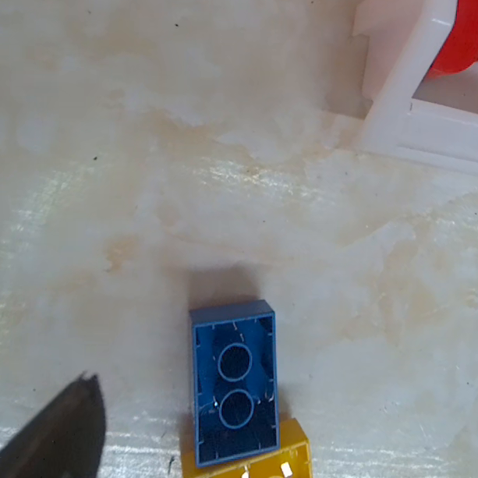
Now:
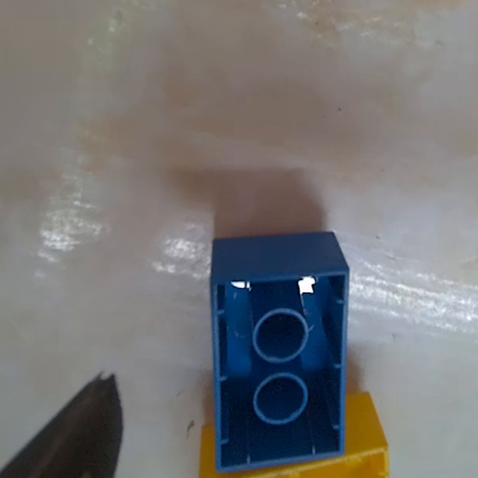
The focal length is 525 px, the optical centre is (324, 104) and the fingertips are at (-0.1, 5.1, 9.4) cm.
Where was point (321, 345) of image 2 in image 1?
[260, 369]
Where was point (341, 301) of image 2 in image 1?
[272, 334]
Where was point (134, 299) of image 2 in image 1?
[137, 360]
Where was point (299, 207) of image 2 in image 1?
[242, 286]
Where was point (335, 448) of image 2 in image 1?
[274, 444]
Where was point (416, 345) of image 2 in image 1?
[326, 380]
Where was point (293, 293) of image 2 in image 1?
[241, 331]
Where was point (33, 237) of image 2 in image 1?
[71, 320]
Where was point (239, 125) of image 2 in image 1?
[203, 235]
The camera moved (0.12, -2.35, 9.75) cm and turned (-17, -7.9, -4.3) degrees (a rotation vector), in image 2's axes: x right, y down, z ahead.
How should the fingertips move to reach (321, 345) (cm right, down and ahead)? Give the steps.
Match in image 1: (260, 369)
Lens distortion: small
With the camera's turn undone = (260, 369) rotated by (17, 7.9, 4.3) degrees = (324, 191)
Parallax in y = 191 - 345 = -154 px
Pixels from centre = 191 - 104 = 87 px
Depth = (focal length × move down - pixels from centre × move ahead) / parallax = (525 × (-2.35) - 87 × 9.75) / (-154) = (-1233.75 - 848.25) / (-154) = -2082 / (-154) = 13.5 cm
Right of the camera ≈ -0.1 cm
Down from the camera ≈ 5.8 cm
From the fingertips = (right, down, depth) - fingertips = (-0.1, 5.8, 13.5) - (-0.1, 5.1, 9.4) = (0.0, 0.7, 4.1) cm
Would the fingertips close on that exact spot? no
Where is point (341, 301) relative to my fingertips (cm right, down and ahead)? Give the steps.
Match in image 1: (272, 334)
Lens distortion: small
With the camera's turn undone = (272, 334) rotated by (17, 7.9, 4.3) degrees = (336, 163)
Parallax in y = 163 - 301 = -138 px
Pixels from centre = 163 - 104 = 59 px
Depth = (focal length × move down - pixels from centre × move ahead) / parallax = (525 × (-2.35) - 59 × 9.75) / (-138) = (-1233.75 - 575.25) / (-138) = -1809 / (-138) = 13.1 cm
Right of the camera ≈ 0.4 cm
Down from the camera ≈ 4.6 cm
From the fingertips = (right, down, depth) - fingertips = (0.4, 4.6, 13.1) - (-0.1, 5.1, 9.4) = (0.5, -0.5, 3.7) cm
Would the fingertips close on that exact spot? no
